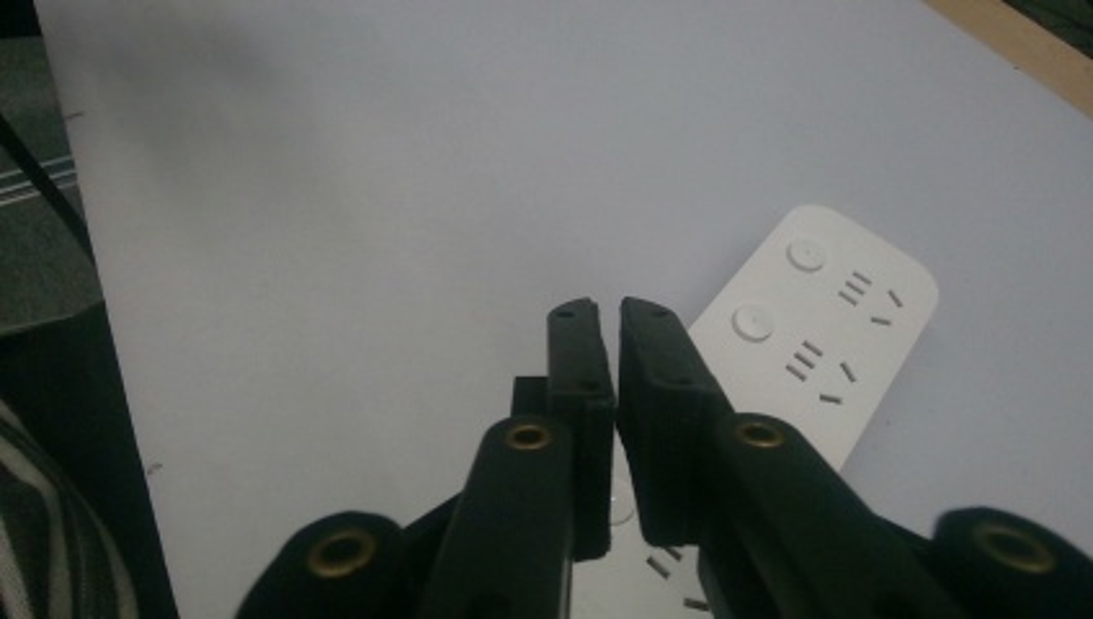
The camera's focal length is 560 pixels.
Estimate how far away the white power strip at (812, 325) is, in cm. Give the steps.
True size: about 6.6 cm
Opposite edges: (734, 279), (894, 374)
Apparent size = sqrt((894 - 734)^2 + (374 - 279)^2) = 186 px
Depth = focal length * true size / apparent size = 560 * 6.6 / 186 = 19.9 cm
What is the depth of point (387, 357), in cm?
22.5
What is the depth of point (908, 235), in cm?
27.8
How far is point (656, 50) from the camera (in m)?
0.338
